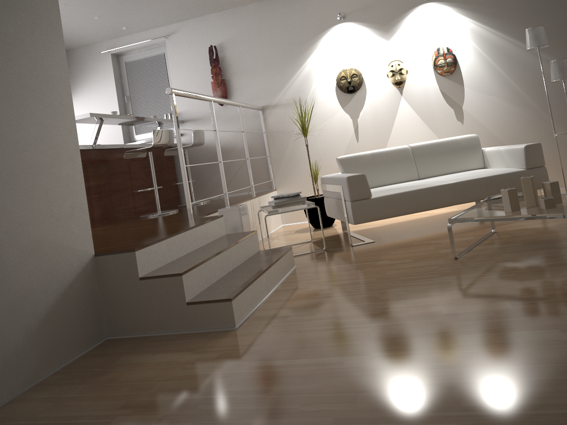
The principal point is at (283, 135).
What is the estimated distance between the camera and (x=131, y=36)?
6.55 m

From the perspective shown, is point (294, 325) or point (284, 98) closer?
point (294, 325)

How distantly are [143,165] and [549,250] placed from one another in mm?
4186

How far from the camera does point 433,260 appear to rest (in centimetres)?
309

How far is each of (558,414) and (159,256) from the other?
2.07m

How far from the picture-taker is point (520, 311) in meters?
2.03

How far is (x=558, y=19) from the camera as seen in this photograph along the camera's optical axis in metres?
5.17

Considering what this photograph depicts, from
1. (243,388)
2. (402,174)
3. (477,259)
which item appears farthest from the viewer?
(402,174)

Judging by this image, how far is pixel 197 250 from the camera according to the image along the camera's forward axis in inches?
124

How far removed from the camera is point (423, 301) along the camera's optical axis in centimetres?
234

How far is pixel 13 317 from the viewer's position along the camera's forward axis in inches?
81.1

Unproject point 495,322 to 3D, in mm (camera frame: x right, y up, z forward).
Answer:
(855, -755, 1953)

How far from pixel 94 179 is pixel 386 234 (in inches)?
110

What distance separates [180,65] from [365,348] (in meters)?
5.07

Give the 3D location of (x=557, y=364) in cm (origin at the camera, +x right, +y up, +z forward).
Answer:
(87, -73, 154)

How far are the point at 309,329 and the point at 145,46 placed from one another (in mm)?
5227

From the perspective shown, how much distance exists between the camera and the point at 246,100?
240 inches

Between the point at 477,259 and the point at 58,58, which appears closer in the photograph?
the point at 58,58

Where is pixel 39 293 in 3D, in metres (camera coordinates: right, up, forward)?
(-1.12, -0.73, 2.22)

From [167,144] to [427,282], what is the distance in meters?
3.15

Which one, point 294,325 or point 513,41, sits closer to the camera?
point 294,325

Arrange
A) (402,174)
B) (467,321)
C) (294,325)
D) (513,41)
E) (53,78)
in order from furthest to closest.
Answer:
(513,41), (402,174), (53,78), (294,325), (467,321)

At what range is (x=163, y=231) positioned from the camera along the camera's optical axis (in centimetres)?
323
